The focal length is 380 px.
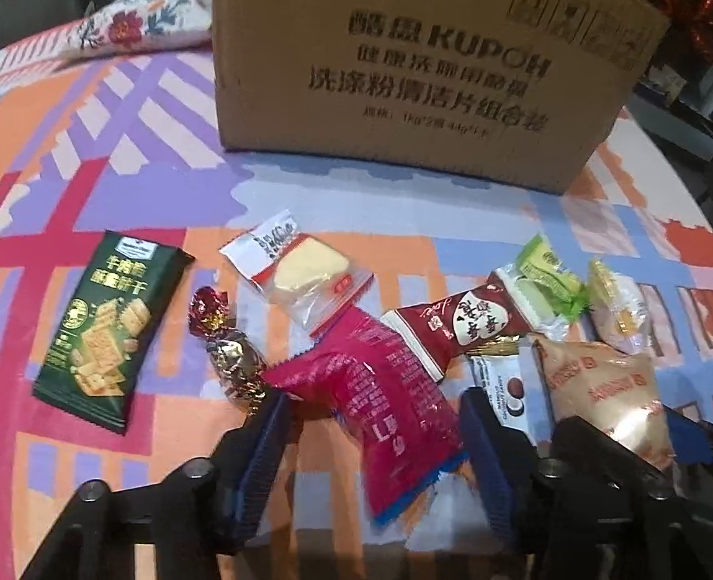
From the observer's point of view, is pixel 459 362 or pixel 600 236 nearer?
pixel 459 362

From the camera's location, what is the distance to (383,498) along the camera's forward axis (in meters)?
0.112

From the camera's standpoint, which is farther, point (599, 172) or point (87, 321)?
point (599, 172)

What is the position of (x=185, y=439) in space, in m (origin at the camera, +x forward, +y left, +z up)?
(0.127, 0.066, -0.056)

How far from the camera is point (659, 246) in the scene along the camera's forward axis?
23.2 cm

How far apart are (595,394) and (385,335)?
0.087 metres

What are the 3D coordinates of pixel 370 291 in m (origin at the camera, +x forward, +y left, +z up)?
(0.174, -0.006, -0.001)

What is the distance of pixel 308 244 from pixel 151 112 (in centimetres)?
18.7

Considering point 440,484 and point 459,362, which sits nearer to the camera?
point 440,484

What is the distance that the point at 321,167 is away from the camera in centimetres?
21.5

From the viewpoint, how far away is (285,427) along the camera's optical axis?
11.1 centimetres

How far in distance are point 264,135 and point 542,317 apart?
0.584ft

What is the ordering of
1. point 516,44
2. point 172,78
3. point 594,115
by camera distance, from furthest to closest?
point 172,78 → point 594,115 → point 516,44

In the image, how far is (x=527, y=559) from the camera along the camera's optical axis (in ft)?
0.375

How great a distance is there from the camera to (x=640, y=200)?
26.4 centimetres

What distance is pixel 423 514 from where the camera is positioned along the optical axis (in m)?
0.118

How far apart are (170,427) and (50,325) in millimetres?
85

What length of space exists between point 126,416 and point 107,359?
0.024 meters

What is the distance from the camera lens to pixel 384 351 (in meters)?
0.130

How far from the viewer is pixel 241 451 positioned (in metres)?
0.085

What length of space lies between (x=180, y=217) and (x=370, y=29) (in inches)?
5.25

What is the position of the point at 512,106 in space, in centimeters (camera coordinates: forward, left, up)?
(17.9, -8.4, 10.1)

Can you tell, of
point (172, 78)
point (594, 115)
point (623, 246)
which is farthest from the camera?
point (172, 78)
